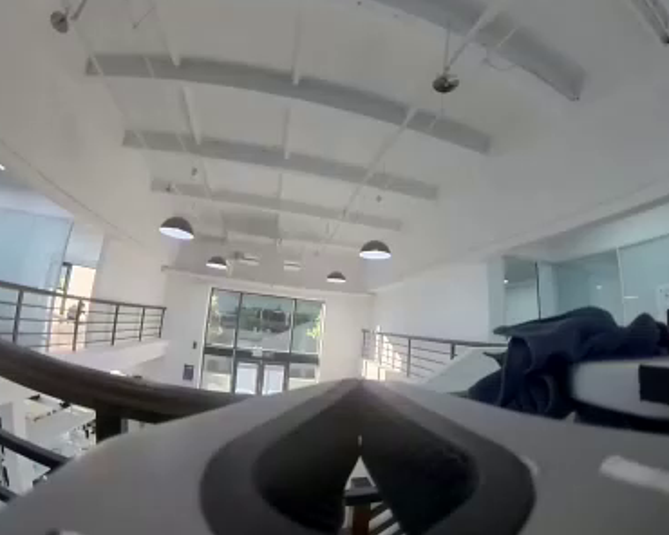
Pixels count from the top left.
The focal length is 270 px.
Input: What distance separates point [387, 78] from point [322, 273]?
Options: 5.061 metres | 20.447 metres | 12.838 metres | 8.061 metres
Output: 5.061 metres
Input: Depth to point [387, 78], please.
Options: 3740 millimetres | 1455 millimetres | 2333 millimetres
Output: 2333 millimetres
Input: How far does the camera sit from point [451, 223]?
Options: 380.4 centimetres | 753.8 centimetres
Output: 380.4 centimetres
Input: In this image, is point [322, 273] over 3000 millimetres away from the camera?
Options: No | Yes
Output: Yes
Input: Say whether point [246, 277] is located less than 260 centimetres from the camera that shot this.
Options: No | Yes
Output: No
